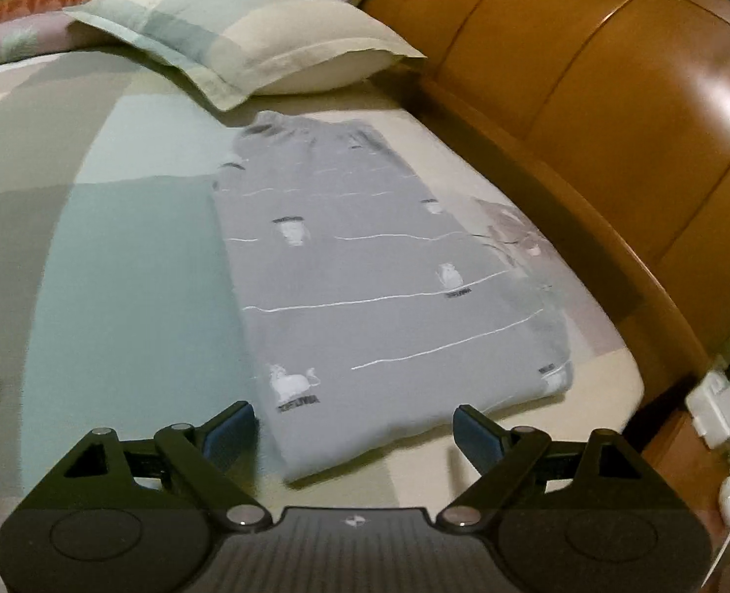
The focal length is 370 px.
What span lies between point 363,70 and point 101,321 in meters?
0.54

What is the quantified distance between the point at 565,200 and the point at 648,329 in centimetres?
18.1

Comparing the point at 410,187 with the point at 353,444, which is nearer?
the point at 353,444

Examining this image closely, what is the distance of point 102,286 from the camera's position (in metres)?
0.16

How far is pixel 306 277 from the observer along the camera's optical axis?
194 mm

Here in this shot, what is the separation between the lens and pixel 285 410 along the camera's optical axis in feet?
0.46

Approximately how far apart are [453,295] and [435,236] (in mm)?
57

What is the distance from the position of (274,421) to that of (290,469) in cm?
2.0

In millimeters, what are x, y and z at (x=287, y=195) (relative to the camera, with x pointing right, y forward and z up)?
(-52, 240, 69)

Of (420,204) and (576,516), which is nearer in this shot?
(576,516)

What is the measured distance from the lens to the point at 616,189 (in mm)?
344

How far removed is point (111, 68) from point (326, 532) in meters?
0.70

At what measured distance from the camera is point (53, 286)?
0.15 metres

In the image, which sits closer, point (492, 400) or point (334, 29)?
point (492, 400)

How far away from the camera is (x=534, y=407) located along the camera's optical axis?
207mm

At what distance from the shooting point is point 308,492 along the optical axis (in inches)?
5.23

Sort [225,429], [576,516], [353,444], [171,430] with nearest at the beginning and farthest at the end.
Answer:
[576,516] < [171,430] < [225,429] < [353,444]

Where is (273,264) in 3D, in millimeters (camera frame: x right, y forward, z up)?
(-49, 193, 18)

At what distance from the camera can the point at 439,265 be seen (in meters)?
0.24

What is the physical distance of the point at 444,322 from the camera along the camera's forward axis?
0.673 feet

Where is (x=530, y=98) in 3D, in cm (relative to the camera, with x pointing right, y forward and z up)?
(23.8, 43.6, 29.1)

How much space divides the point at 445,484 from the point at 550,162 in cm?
43.0

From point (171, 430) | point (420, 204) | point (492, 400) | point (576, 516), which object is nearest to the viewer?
point (576, 516)
